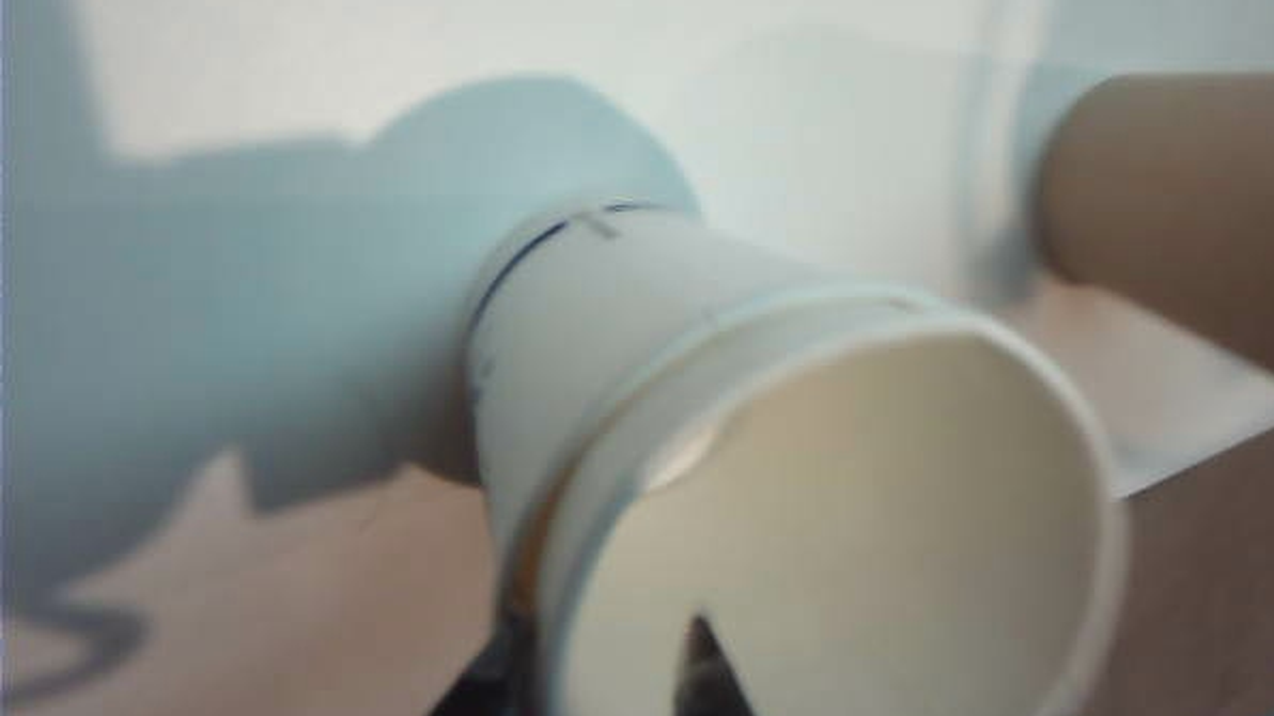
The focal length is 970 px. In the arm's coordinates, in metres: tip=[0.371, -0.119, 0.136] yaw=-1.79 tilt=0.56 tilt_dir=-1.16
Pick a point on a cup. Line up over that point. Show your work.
Cup: at (856, 543)
Going straight down, the gripper lands at: (562, 589)
Gap right in the picture ≈ 0.061 m
Gap up in the picture ≈ -0.020 m, ignoring height (the point only appears above the landing spot because of the viewpoint)
Picture right, in the arm's axes = (cos(yaw), sin(yaw)) = (cos(-1.79), sin(-1.79)) = (-0.217, -0.976)
Picture up, in the arm's axes = (-sin(yaw), cos(yaw)) = (0.976, -0.217)
Move = gap right × picture right + gap up × picture up = 0.061 × (-0.217, -0.976) + (-0.020) × (0.976, -0.217) = (-0.033, -0.055) m
Target = tip + move = (0.371, -0.119) + (-0.033, -0.055) = (0.338, -0.174) m
Length of the move = √((-0.033)² + (-0.055)²) = 0.064 m
Lined up before the move (within 0.02 m)? 0.064 ≥ 0.02, so no
